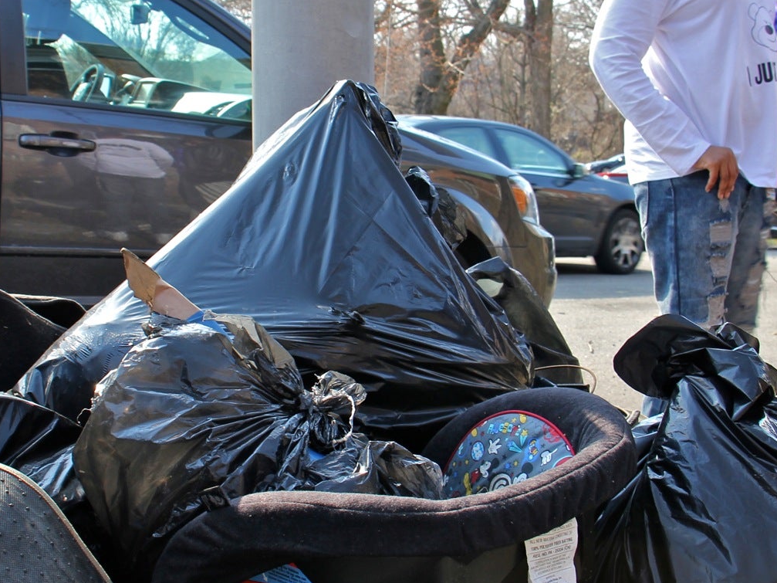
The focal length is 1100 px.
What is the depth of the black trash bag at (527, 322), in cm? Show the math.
Edge pixels: (489, 258), (566, 386)
Physical size ~ 33.8 cm
Size in pixels = sqrt((566 - 489)**2 + (386 - 258)**2) = 149 px
Distance from the camera = focal length * physical size / size in pixels = 1100 * 33.8 / 149 = 249.5 cm
